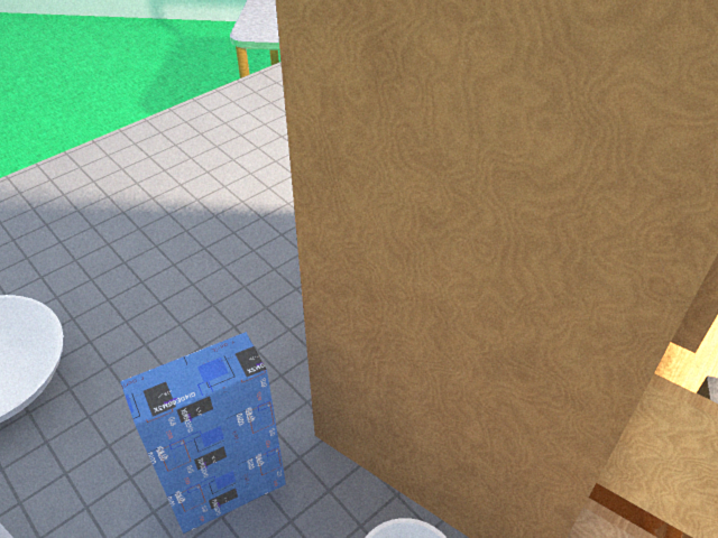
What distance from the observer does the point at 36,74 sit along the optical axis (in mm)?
2549

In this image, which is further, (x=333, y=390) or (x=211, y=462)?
(x=333, y=390)

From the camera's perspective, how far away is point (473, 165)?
1.015 ft

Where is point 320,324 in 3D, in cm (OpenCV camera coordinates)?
(-2.8, 4.0, 48.1)

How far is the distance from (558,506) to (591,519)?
0.094 feet

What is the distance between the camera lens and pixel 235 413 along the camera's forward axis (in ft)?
1.538

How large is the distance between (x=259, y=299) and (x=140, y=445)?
196 millimetres

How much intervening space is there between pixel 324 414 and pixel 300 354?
0.114m

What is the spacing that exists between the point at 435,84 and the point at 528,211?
71mm

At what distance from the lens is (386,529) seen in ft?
1.432

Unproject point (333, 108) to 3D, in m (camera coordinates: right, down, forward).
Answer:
(-0.013, -0.082, 0.342)

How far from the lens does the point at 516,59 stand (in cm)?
26.5

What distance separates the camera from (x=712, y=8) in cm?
21.4

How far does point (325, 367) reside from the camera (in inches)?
20.25

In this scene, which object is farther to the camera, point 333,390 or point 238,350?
point 333,390

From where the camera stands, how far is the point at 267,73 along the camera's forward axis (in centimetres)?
105.8
